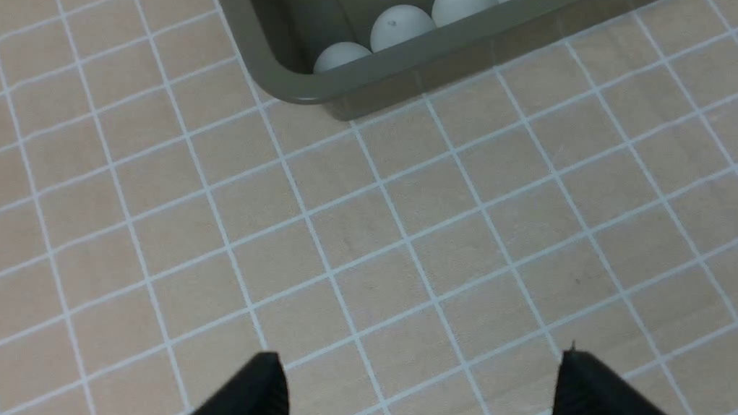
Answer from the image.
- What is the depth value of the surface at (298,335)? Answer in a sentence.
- It's roughly 0.356 m from the lens.
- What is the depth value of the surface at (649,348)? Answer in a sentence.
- It's roughly 0.337 m from the lens.
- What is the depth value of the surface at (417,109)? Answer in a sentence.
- It's roughly 0.400 m from the lens.
